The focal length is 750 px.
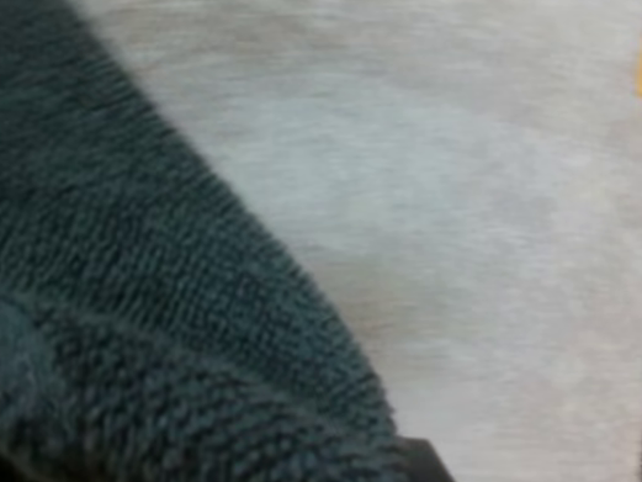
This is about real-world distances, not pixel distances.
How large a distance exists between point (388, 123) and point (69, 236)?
0.128 metres

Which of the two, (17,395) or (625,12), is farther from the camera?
(625,12)

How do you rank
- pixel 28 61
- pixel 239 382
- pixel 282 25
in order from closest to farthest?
pixel 239 382
pixel 28 61
pixel 282 25

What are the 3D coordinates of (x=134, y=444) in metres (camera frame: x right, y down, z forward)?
(-0.027, 0.030, 0.109)

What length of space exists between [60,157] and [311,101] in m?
0.093

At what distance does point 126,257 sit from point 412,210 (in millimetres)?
128

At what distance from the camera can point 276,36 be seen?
0.221m

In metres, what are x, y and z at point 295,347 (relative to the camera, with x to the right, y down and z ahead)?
(-0.004, 0.018, 0.129)

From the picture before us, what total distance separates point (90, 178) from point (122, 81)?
3.0 cm

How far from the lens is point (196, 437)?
104mm

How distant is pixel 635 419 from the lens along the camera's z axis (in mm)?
323

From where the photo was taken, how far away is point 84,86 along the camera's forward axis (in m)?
0.164

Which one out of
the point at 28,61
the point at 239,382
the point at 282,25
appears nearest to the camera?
the point at 239,382

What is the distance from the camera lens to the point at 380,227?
0.245 meters

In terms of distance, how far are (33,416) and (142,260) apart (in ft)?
0.122

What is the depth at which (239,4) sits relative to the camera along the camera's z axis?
0.214 meters

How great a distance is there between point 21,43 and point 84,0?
37 mm

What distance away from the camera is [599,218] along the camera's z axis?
0.303m

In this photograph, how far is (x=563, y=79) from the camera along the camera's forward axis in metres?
0.286

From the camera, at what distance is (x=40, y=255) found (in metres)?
0.141

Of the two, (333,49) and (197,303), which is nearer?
(197,303)

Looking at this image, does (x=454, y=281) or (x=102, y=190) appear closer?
(x=102, y=190)

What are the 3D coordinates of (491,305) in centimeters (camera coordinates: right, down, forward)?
(6.2, 2.3, 27.4)
